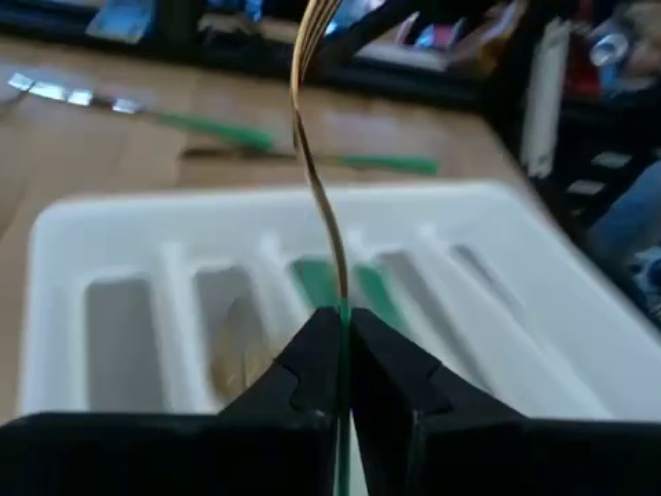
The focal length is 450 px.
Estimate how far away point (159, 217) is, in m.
0.257
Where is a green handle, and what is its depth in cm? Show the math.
Pixel: (244, 137)
Opposite edges: (156, 117), (273, 143)
Size in pixels = sqrt((273 - 156)**2 + (143 - 117)**2) = 120 px
Real size ~ 10.3 cm
Depth = focal length * real size / size in pixels = 450 * 10.3 / 120 = 38.6 cm
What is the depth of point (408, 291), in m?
0.288
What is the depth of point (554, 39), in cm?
43.2
